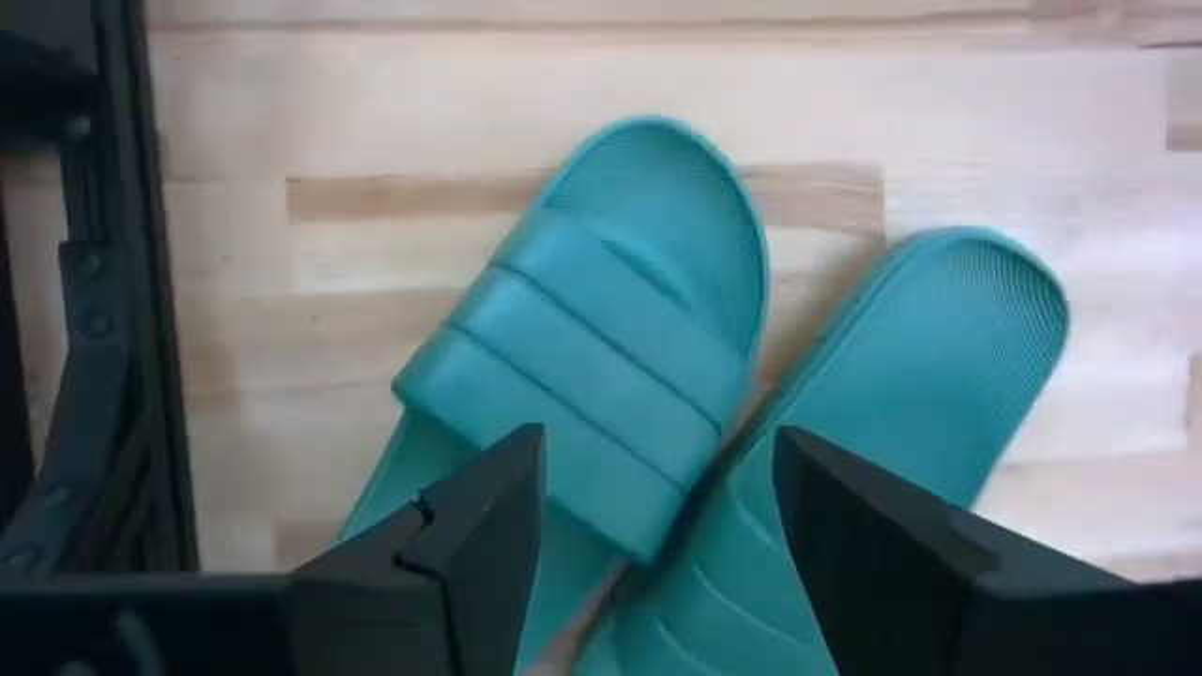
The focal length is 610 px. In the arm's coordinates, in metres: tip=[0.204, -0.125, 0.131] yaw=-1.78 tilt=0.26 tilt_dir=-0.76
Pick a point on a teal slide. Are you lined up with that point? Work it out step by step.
Teal slide: at (594, 344)
Spot straight below the gripper: (603, 371)
Offset right in the image ≈ -0.003 m
Offset up in the image ≈ 0.009 m
Image right, in the arm's axes = (cos(yaw), sin(yaw)) = (cos(-1.78), sin(-1.78)) = (-0.208, -0.978)
Image up, in the arm's axes = (-sin(yaw), cos(yaw)) = (0.978, -0.208)
Move = offset right * image right + offset up * image up = -0.003 * (-0.208, -0.978) + 0.009 * (0.978, -0.208) = (0.009, 0.001) m
Goal = tip + move = (0.204, -0.125) + (0.009, 0.001) = (0.213, -0.124) m
Length of the move = sqrt(0.009^2 + 0.001^2) = 0.009 m
Lined up (within 0.02 m)? 0.009 < 0.02, so yes
